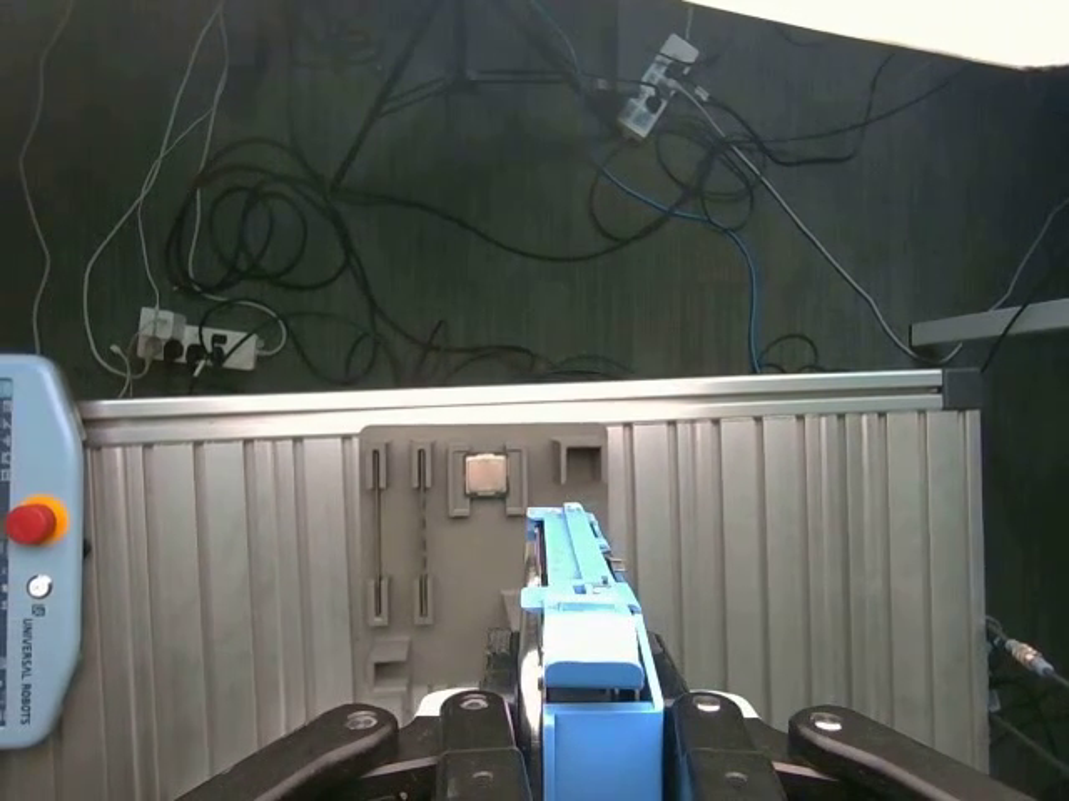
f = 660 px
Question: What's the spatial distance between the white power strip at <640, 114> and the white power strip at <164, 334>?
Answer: 41.6 in

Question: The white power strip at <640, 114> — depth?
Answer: 54.6 in

